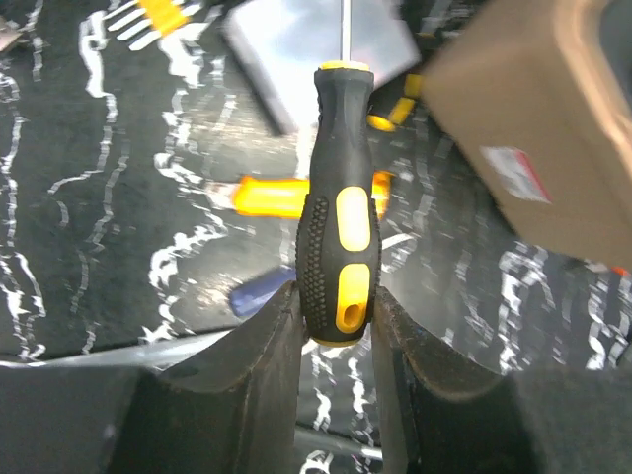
> How much farther than the point at <573, 77> is the point at <334, 364> from the camera? Use centimetres. Format: JSON
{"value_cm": 17.4}
> Find out if the point at <368, 282> is farther than 8 cm from the camera
Format: JSON
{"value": true}
> How much distance separates the camera from the point at <334, 252>? Use centimetres. Format: JSON
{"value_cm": 12.1}
> What's the distance from my viewpoint to the point at <369, 208>? Use centimetres. Format: JSON
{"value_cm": 12.4}
> What's the range from the camera to the point at <240, 197>? Use centimetres. Format: JSON
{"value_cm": 30.7}
> Need depth of the point at <72, 135> from the camera. Use centimetres. Format: JSON
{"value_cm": 28.1}
